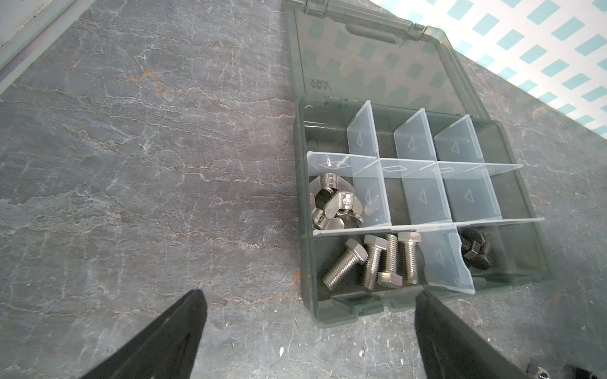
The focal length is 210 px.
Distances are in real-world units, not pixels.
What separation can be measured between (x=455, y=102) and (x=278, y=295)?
392 millimetres

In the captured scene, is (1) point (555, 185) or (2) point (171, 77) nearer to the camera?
(2) point (171, 77)

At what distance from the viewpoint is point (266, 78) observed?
0.270m

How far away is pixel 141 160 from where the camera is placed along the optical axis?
0.664 ft

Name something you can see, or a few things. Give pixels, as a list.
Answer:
- organizer box (307, 262)

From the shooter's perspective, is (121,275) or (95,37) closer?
(121,275)

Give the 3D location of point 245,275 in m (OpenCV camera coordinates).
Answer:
(-0.058, 0.081, 0.199)

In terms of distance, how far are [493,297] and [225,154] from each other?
0.367 metres

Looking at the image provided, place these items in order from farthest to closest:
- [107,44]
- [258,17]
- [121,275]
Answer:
[258,17], [107,44], [121,275]

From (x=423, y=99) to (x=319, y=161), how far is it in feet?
0.789

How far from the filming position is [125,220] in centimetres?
18.5

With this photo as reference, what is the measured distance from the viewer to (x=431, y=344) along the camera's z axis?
3.08 inches

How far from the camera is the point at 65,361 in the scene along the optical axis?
0.151 meters

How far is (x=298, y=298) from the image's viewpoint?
0.675ft

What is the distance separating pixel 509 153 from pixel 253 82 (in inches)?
13.81

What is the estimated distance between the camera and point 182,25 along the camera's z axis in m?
0.257

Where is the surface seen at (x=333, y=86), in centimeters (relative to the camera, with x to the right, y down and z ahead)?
(3.2, -11.5, 26.9)

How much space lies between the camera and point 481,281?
0.238 m
